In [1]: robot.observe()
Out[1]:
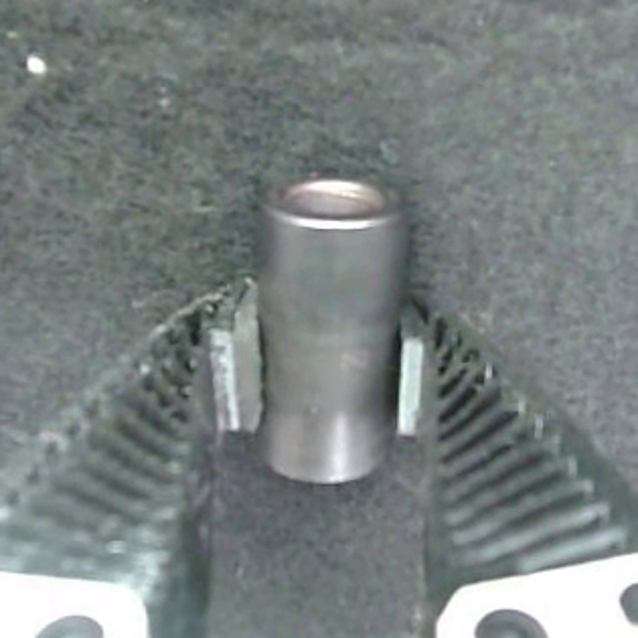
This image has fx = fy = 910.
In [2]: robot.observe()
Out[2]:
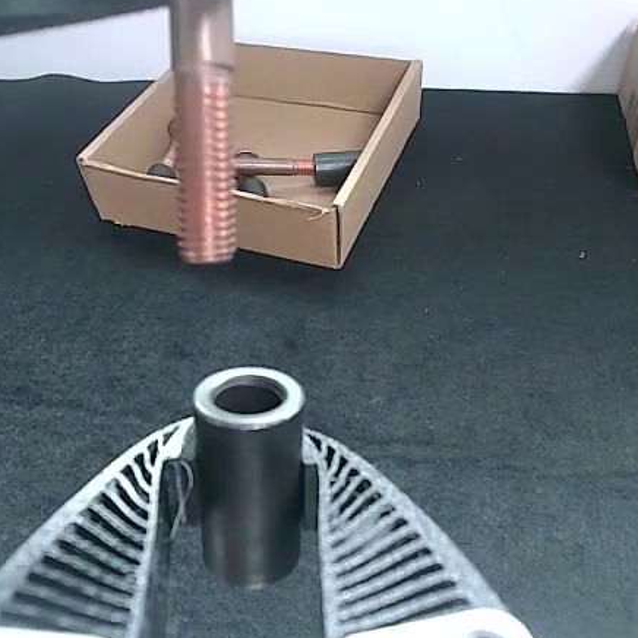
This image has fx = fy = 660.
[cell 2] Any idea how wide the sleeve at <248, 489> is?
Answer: 0.020 m.
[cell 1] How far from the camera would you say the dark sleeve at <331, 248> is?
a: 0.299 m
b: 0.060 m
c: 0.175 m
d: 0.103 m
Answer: d
